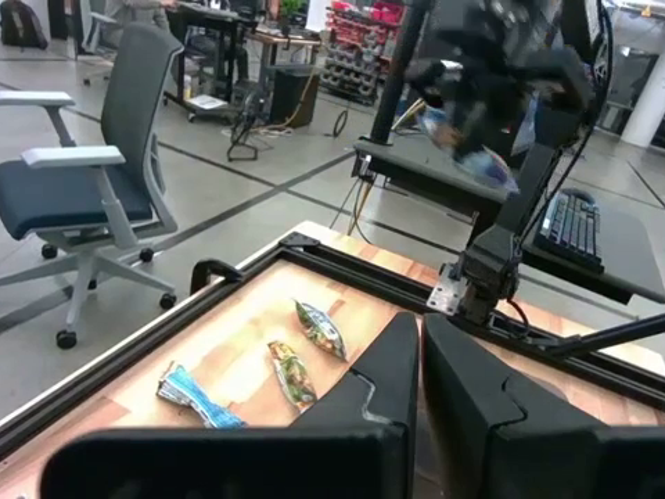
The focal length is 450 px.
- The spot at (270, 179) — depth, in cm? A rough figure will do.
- 343 cm.
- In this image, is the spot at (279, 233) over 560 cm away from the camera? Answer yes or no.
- No.
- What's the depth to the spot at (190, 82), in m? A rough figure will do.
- 4.37 m.
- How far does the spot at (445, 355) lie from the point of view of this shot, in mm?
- 79 mm.
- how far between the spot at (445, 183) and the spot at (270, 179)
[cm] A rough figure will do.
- 254 cm.
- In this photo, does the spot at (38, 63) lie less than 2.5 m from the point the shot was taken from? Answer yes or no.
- No.
